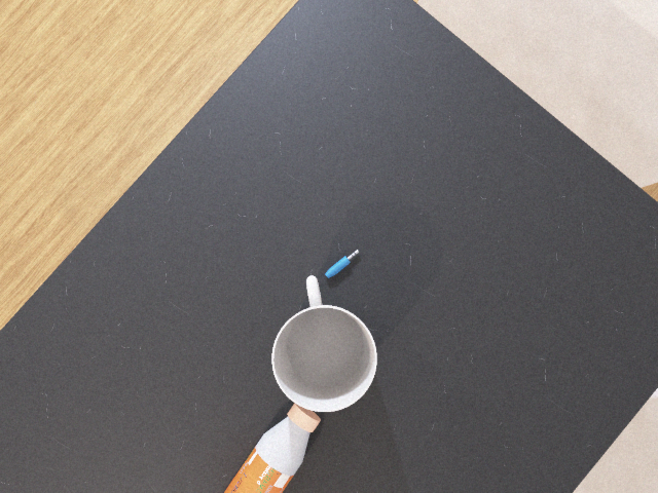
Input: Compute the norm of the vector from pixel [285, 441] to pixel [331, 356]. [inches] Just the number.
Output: 4
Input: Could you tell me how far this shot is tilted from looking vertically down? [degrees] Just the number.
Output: 4
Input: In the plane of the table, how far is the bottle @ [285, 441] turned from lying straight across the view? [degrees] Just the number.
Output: 56
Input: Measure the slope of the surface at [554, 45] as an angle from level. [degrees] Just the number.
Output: 90
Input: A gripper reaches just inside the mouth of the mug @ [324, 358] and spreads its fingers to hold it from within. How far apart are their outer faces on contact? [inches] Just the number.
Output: 3
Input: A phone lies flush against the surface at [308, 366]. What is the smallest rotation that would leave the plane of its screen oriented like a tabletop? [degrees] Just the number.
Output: 0
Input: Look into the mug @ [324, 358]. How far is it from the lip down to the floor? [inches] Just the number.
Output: 3
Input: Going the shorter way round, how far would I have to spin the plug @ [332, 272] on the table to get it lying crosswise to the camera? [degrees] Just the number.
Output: 39
